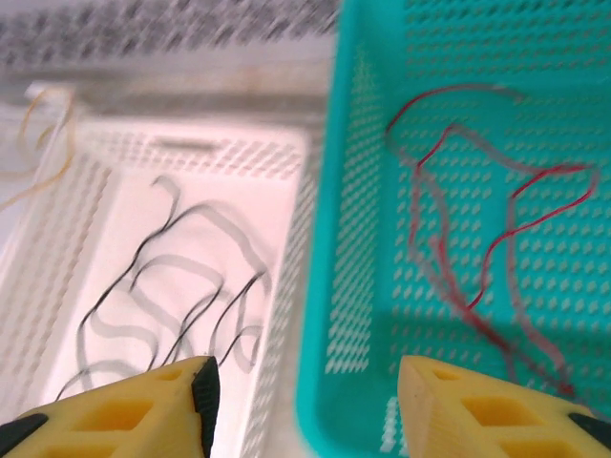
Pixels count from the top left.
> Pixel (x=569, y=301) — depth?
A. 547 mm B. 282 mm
B
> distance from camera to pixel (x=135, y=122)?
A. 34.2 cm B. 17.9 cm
A
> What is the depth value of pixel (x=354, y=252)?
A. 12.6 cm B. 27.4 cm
B
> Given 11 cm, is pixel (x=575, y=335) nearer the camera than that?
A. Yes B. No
B
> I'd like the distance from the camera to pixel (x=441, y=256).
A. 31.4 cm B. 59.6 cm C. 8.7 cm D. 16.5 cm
A
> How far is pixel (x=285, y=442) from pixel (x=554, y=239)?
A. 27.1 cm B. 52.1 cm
A
